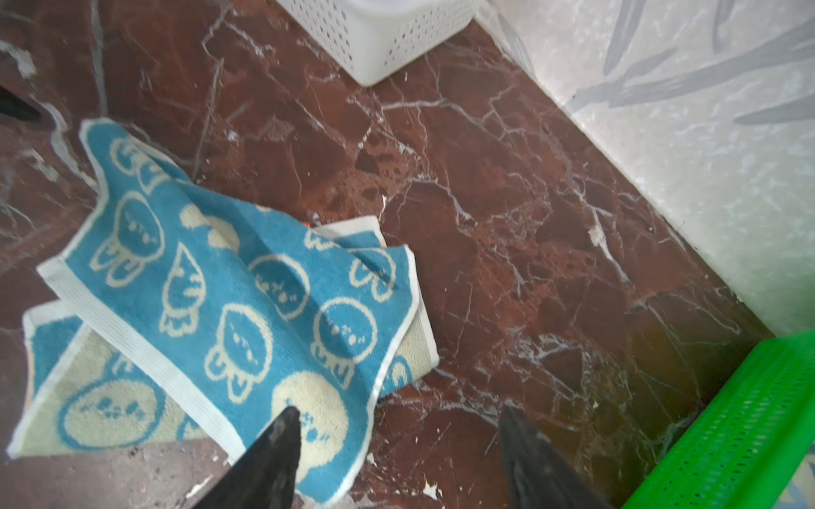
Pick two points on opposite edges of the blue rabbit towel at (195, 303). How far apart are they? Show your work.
Real span: about 25.3 cm
Opposite edges: (65, 248), (382, 383)
Span in pixels = sqrt((382 - 65)^2 + (383 - 248)^2) = 345 px
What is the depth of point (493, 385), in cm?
24.8
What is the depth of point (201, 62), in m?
0.291
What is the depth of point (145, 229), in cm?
20.5
